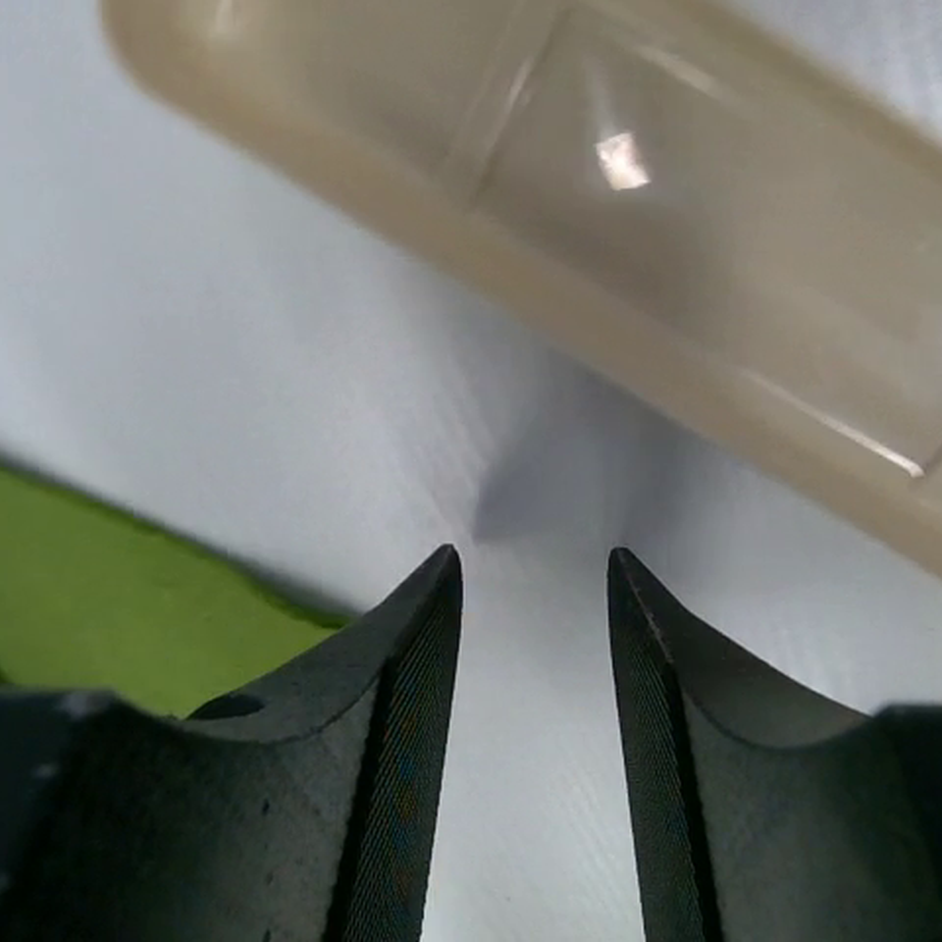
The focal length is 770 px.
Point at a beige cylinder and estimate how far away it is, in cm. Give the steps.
Location: (760, 336)
Endpoints: (616, 381), (815, 63)
Span in pixels = √((815 − 616)² + (381 − 63)²) = 375 px
Physical span ≈ 5.6 cm
Distance from the camera = focal length × physical span ÷ span in pixels = 770 × 5.6 ÷ 375 = 11.5 cm
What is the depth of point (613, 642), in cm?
13.9
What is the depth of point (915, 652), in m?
0.145
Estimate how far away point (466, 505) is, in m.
0.154
